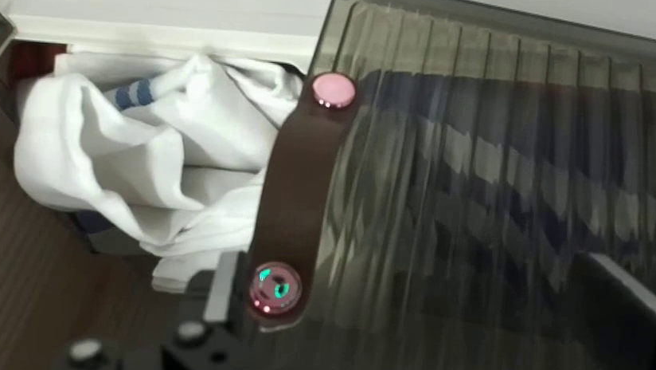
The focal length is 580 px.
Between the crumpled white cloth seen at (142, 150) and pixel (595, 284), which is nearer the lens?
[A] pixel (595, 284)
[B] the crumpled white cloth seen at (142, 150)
A

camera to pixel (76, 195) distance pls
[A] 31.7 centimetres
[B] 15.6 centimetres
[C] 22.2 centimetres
A

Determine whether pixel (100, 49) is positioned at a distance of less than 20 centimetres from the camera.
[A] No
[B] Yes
A

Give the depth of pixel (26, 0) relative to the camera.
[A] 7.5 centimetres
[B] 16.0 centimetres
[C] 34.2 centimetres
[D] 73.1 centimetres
C

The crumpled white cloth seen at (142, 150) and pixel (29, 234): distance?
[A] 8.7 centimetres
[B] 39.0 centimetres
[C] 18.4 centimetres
C

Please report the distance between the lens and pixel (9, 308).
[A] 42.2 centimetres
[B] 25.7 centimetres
A

